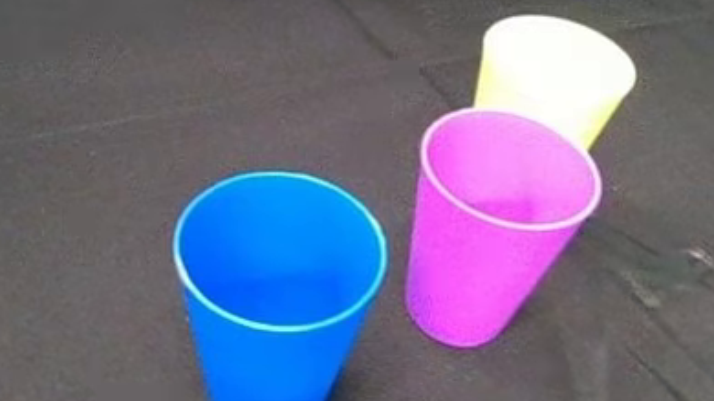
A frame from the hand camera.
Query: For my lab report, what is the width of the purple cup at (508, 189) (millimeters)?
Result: 56 millimeters
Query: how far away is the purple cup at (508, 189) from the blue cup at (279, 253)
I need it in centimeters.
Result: 10.1 centimeters
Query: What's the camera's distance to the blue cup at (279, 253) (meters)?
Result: 0.260 meters
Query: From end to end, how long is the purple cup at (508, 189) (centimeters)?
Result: 9.0 centimeters
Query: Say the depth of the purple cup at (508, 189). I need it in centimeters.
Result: 29.4 centimeters
